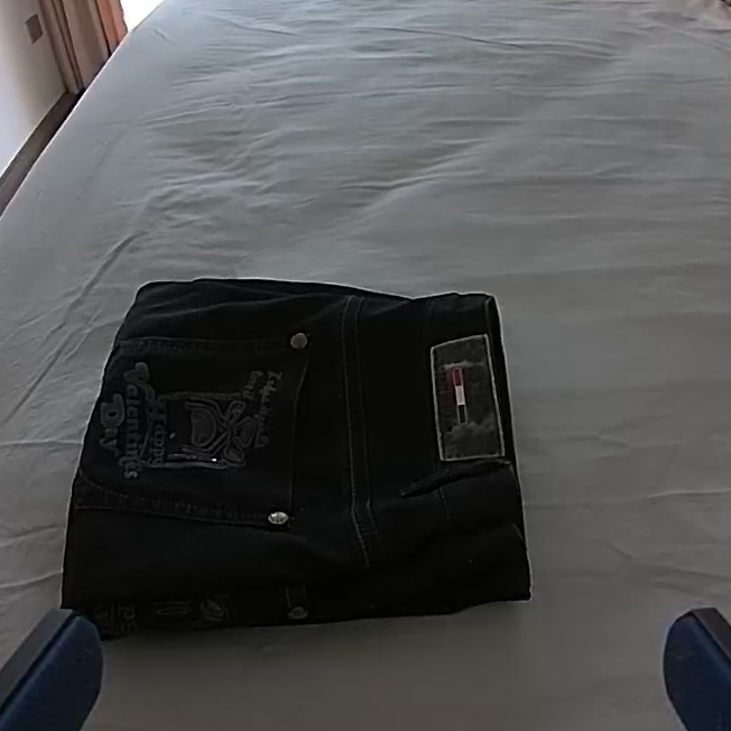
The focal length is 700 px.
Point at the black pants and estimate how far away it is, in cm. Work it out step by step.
Position in the image: (299, 465)
Edges: (78, 463), (512, 435)
Size in the image = √((512 − 78)² + (463 − 435)²) = 435 px
True size ≈ 25.8 cm
Distance = focal length × true size ÷ size in the image = 700 × 25.8 ÷ 435 = 41.5 cm
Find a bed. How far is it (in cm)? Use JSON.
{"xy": [715, 307], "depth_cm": 49.7}
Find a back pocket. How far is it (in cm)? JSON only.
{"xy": [200, 420], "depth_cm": 41.3}
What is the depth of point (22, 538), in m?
0.39
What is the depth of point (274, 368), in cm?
44.1
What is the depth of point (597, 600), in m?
0.35
